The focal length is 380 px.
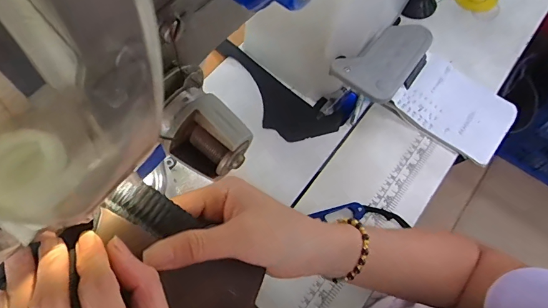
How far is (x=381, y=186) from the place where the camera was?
0.445 metres

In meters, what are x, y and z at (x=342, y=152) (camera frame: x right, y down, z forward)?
(0.084, -0.002, 0.462)

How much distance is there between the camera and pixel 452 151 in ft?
1.527

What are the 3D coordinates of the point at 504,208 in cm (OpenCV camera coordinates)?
(90.4, 21.4, 149.4)

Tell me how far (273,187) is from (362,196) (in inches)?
4.10

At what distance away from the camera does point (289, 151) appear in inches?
18.09

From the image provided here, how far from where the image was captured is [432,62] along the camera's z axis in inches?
20.07

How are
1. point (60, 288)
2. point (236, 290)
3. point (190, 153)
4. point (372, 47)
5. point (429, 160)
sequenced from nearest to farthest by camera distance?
point (190, 153)
point (60, 288)
point (236, 290)
point (372, 47)
point (429, 160)

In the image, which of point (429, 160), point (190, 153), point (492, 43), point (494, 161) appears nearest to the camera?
point (190, 153)

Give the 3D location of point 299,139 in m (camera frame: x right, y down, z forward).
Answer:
(0.031, -0.018, 0.467)

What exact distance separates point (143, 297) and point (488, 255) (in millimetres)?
334

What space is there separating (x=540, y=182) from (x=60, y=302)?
1.832 metres

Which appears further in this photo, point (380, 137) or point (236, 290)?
point (380, 137)

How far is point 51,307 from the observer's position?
0.534 ft

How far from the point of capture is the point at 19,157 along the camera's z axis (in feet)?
0.256

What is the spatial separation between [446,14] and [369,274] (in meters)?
0.468

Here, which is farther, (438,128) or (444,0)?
(444,0)

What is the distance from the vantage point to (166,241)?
8.47 inches

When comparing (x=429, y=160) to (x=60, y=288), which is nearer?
(x=60, y=288)

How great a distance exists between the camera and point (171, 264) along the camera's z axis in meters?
0.213

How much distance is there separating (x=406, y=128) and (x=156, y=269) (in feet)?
1.226

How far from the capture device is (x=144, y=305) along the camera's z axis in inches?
7.71

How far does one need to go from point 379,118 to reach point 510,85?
25.1 cm
